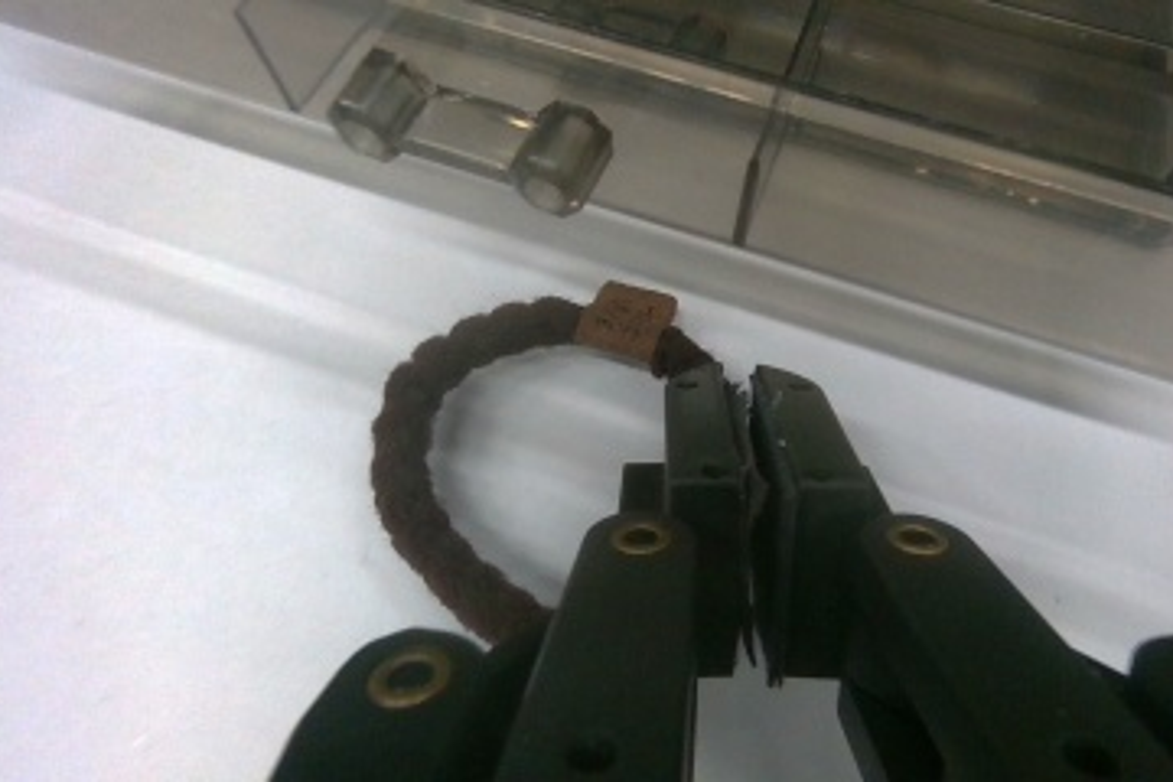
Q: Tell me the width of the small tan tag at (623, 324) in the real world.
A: I'd put it at 0.012 m.
